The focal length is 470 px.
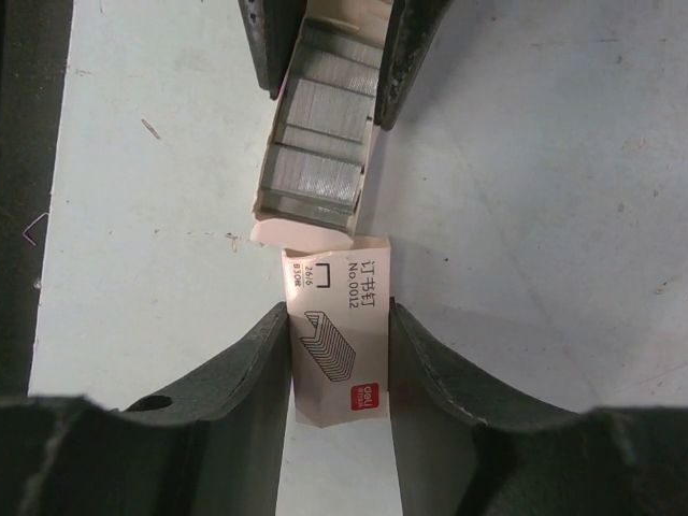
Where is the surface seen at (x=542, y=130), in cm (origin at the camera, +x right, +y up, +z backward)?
(5.8, 3.7, -13.5)

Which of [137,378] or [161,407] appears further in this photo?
[137,378]

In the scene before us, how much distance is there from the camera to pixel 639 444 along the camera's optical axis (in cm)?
3.2

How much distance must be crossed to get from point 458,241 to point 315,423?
70 mm

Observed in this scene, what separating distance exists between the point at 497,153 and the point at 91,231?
125mm

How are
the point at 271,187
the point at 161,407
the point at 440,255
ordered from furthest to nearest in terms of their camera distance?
the point at 440,255 > the point at 271,187 > the point at 161,407

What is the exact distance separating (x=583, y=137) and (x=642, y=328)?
0.071 metres

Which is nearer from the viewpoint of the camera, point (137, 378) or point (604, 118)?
point (604, 118)

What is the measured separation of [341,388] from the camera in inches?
5.28

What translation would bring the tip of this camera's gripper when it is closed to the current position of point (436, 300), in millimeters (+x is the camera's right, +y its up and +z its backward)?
(33, 3, -3)

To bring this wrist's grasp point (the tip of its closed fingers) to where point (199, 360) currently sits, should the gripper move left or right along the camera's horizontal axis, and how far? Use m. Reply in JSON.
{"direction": "left", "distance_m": 0.047}

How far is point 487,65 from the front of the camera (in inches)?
5.05

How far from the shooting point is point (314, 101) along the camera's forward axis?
0.122m

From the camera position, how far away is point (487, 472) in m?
0.052

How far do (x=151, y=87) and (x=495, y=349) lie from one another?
0.444 feet

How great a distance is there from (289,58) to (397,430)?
9.6 centimetres

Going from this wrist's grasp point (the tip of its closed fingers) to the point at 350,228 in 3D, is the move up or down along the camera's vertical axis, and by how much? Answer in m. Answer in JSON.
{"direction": "up", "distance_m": 0.025}

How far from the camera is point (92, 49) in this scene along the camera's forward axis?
12.5 centimetres

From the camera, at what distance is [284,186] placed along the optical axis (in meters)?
0.125

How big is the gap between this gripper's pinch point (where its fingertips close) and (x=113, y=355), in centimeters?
7.9

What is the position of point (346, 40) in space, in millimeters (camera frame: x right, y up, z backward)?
(1, 56, -120)

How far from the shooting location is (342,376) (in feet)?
0.436

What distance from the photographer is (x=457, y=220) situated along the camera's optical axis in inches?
5.64

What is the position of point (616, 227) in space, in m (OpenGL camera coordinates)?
(0.086, 0.010, -0.145)

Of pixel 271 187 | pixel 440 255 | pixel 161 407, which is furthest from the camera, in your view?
pixel 440 255

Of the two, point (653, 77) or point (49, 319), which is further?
point (49, 319)

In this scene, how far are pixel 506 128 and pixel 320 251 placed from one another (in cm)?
6.5
